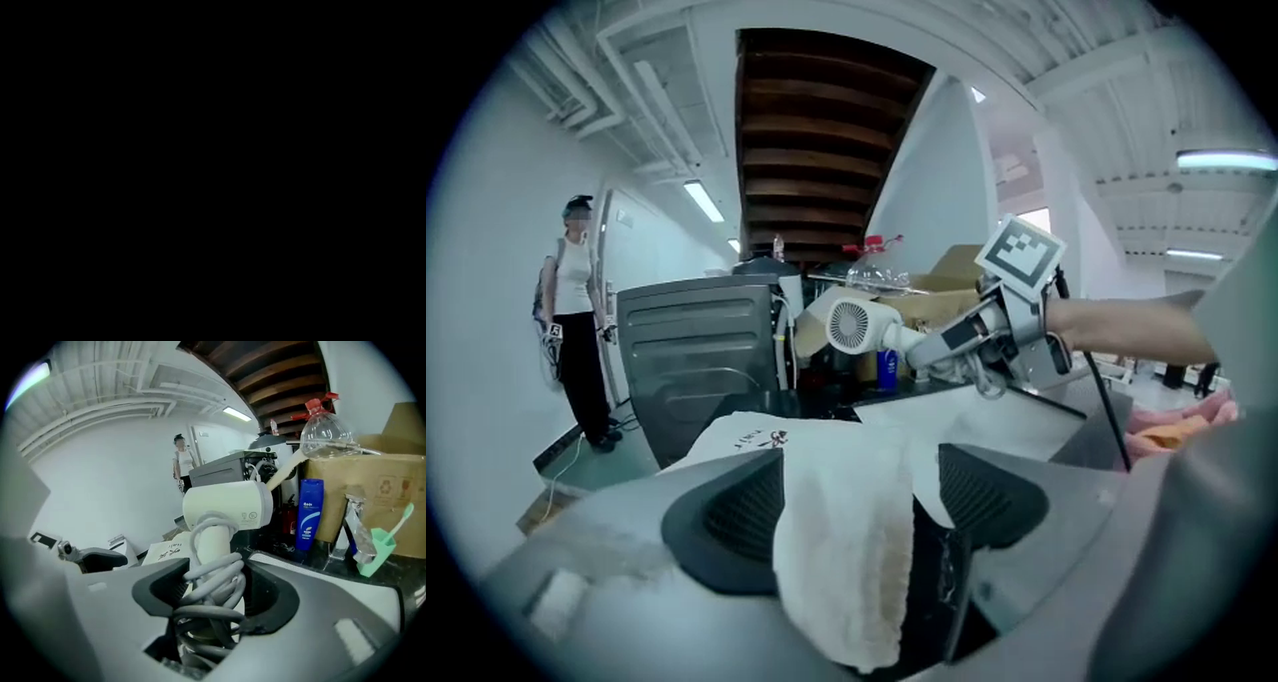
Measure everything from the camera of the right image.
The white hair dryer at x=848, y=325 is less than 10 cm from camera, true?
No
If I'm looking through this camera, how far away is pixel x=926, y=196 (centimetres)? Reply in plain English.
In camera coordinates, pixel x=926, y=196 has a depth of 121.6 cm.
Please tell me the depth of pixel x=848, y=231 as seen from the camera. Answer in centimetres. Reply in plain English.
In camera coordinates, pixel x=848, y=231 has a depth of 206.4 cm.
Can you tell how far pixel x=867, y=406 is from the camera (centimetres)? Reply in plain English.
Relative to the camera, pixel x=867, y=406 sits at a depth of 42.3 cm.
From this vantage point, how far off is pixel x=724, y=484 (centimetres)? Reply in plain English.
Seen from the camera, pixel x=724, y=484 lies at a depth of 4.9 cm.
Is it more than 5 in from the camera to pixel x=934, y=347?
Yes
